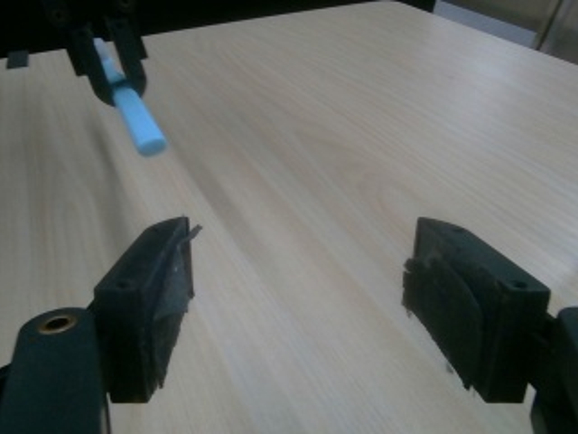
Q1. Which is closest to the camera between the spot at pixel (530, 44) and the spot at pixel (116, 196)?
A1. spot at pixel (116, 196)

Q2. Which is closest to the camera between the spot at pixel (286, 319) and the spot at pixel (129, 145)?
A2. spot at pixel (286, 319)

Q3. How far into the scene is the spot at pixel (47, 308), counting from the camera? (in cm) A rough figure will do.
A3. 19

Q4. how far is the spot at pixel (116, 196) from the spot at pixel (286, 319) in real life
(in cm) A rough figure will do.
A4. 14

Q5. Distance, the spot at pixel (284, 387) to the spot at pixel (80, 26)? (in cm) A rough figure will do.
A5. 20

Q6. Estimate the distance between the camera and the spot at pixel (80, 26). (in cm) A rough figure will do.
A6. 19

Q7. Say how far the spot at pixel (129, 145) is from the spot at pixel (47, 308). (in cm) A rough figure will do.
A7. 15

